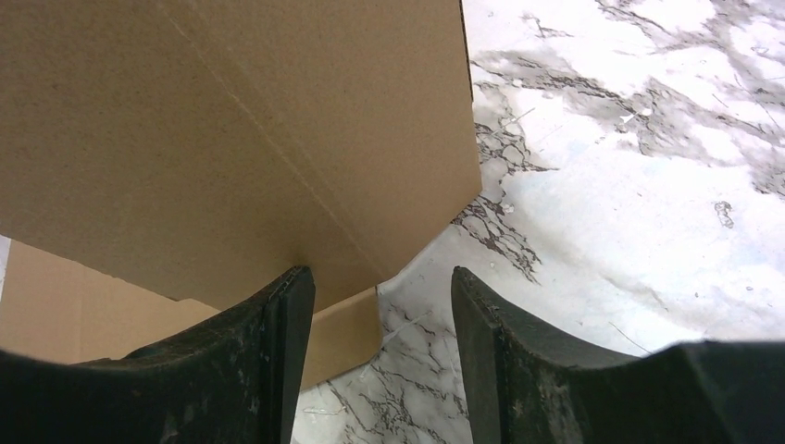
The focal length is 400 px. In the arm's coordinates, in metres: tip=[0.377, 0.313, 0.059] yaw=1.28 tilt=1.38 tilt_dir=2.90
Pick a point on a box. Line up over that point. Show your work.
Box: pixel (238, 134)
Going straight down, the gripper lands at: (407, 308)
Error right in the picture ≈ -0.011 m
Error up in the picture ≈ 0.007 m
Picture right, in the arm's axes = (cos(yaw), sin(yaw)) = (cos(1.28), sin(1.28)) = (0.287, 0.958)
Picture up, in the arm's axes = (-sin(yaw), cos(yaw)) = (-0.958, 0.287)
Move = error right × picture right + error up × picture up = -0.011 × (0.287, 0.958) + 0.007 × (-0.958, 0.287) = (-0.010, -0.009) m
Goal = tip + move = (0.377, 0.313) + (-0.010, -0.009) = (0.367, 0.304) m
Distance to move = √((-0.010)² + (-0.009)²) = 0.013 m
Lined up before moving (within 0.02 m)? 0.013 < 0.02, so yes
